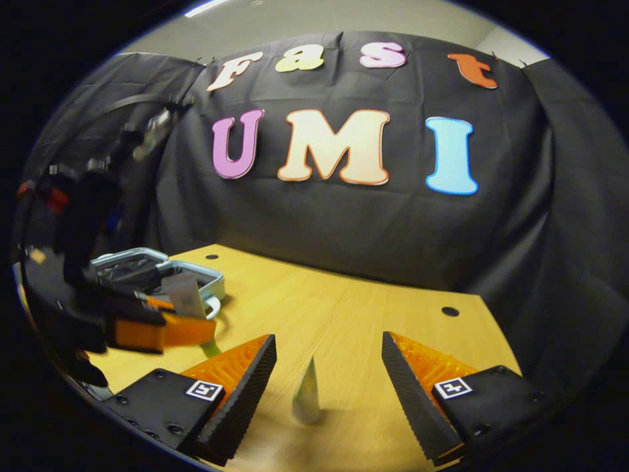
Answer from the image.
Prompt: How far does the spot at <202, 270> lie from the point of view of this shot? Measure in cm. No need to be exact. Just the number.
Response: 52

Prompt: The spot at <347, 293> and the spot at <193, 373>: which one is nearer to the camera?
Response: spot at <193, 373>

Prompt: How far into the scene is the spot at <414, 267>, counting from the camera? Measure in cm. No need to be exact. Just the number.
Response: 64

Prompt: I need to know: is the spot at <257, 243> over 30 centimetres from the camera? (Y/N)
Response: Y.

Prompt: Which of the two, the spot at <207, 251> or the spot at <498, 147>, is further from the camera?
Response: spot at <207, 251>

